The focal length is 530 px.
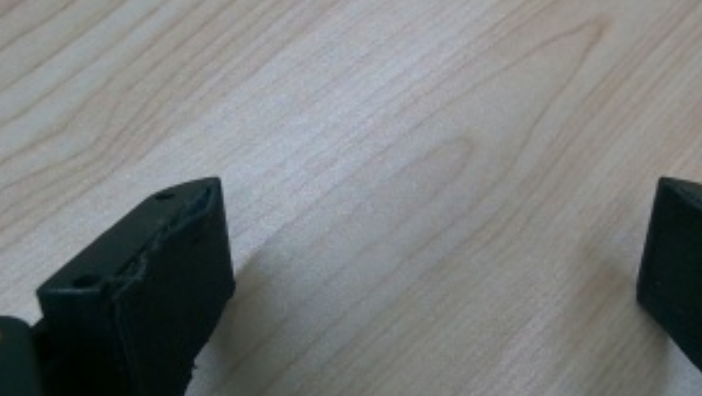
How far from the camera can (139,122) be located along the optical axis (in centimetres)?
12.4

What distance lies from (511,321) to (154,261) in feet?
0.208

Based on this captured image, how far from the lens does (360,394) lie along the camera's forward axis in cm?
9.3

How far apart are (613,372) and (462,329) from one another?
0.094 feet

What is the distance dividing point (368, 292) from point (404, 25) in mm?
68

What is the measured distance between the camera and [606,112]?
0.379 feet

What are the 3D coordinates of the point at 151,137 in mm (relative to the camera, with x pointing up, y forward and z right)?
(13, 122, -44)

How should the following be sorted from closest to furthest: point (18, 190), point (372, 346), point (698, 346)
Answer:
point (698, 346)
point (372, 346)
point (18, 190)

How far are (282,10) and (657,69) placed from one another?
92mm

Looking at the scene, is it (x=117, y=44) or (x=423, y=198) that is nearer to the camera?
(x=423, y=198)

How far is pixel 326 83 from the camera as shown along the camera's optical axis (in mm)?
125

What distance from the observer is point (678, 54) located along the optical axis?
0.121 metres

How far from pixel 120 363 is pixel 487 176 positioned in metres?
0.077

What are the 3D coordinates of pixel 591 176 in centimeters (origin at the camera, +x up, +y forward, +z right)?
(0.5, 10.9, 5.2)

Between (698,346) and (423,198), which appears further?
(423,198)

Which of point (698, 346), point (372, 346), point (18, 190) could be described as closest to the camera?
point (698, 346)

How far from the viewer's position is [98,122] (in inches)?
4.90

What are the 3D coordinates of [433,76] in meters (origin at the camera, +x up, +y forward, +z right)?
(0.028, 0.123, 0.020)

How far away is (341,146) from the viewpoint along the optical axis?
11.7 cm

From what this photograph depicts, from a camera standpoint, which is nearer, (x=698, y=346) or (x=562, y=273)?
(x=698, y=346)

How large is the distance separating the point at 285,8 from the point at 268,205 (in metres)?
0.055

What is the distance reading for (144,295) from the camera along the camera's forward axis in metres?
0.069

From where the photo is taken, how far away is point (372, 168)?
0.114 meters
